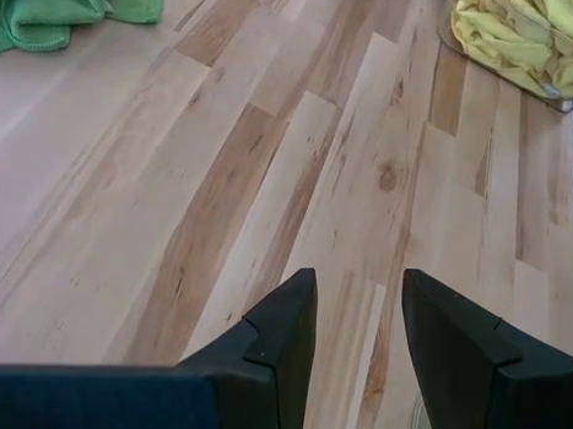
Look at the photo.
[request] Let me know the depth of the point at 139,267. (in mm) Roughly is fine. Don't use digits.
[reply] Two hundred ninety-one millimetres
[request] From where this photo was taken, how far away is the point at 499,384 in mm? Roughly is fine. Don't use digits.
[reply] Fifty-six millimetres
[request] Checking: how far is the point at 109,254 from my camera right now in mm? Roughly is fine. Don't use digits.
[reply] Two hundred ninety millimetres
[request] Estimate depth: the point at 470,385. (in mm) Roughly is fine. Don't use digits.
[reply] Sixty-five millimetres
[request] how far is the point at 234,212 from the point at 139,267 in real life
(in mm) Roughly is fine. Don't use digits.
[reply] Eighty-two millimetres
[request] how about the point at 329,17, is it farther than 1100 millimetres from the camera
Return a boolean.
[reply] False
